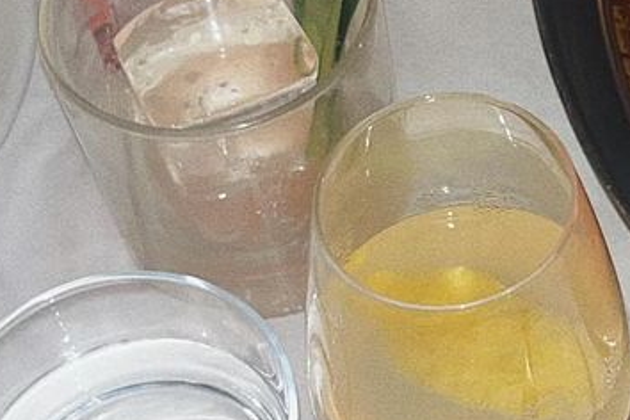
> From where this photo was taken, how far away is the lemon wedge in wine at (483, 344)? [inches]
18.2 in
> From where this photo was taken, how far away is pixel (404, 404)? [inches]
18.5 in
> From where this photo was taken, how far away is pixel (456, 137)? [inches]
19.3 in
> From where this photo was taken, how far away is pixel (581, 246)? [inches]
18.3 in
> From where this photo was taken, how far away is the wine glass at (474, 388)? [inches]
18.4 in
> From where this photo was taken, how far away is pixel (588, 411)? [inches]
18.9 in
